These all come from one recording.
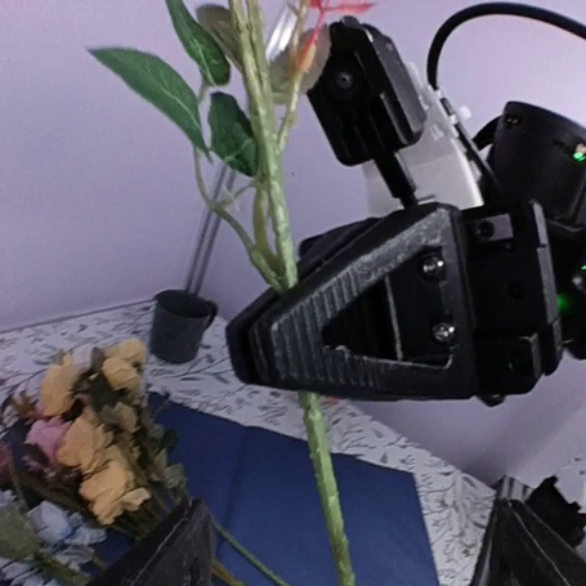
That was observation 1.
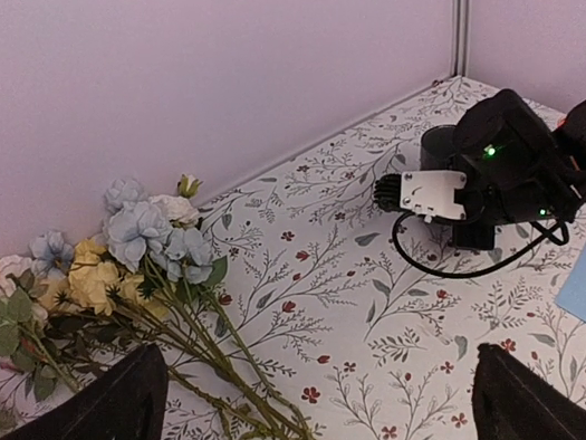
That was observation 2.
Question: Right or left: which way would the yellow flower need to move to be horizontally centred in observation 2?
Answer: right

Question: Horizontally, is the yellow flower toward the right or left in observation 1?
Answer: left

